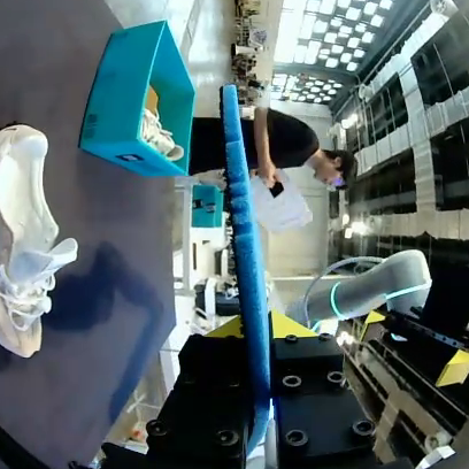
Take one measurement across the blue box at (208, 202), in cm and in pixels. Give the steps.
True span ≈ 27.5 cm
Edge pixels: (208, 185), (208, 227)
Span in the image = 227 - 185 = 42 px
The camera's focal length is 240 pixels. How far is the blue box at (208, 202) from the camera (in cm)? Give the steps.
Depth = focal length × true span / span in the image = 240 × 27.5 / 42 = 157.1 cm
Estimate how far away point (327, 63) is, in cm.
786.7
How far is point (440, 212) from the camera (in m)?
4.899
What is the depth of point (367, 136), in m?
7.886
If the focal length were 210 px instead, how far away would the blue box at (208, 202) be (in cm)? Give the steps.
Depth = focal length × true span / span in the image = 210 × 27.5 / 42 = 137.5 cm
